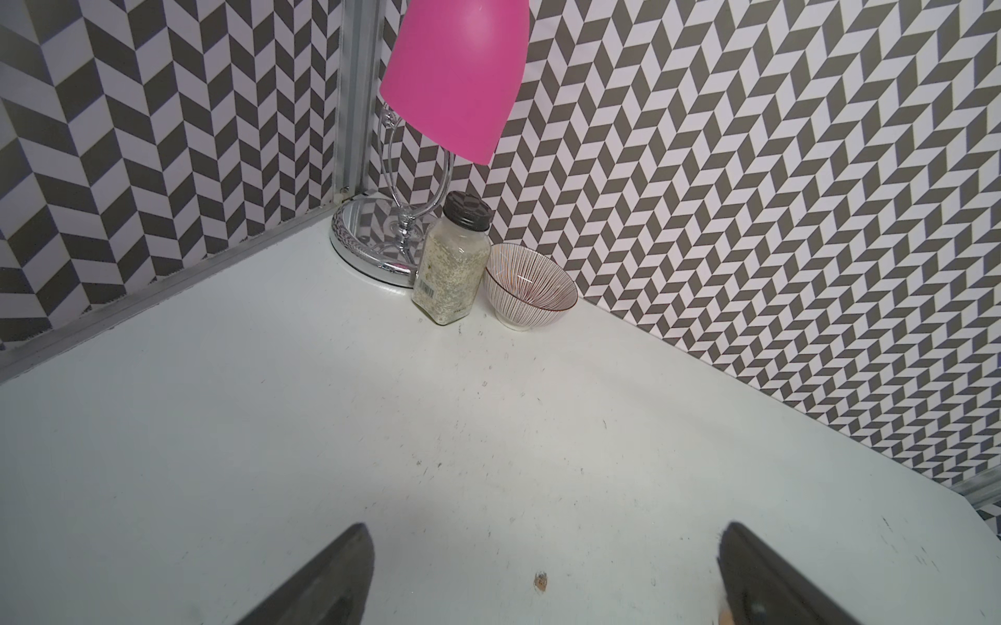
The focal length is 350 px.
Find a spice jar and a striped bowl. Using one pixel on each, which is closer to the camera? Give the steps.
Spice jar: at (449, 272), depth ≈ 32.4 cm
Striped bowl: at (527, 287), depth ≈ 44.2 cm
Comparison: 32.4 < 44.2
Closer to the camera: spice jar
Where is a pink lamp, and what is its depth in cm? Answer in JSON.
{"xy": [454, 76], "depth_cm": 21.2}
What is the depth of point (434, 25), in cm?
20.3
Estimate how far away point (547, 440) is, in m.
0.32
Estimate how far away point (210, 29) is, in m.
0.28
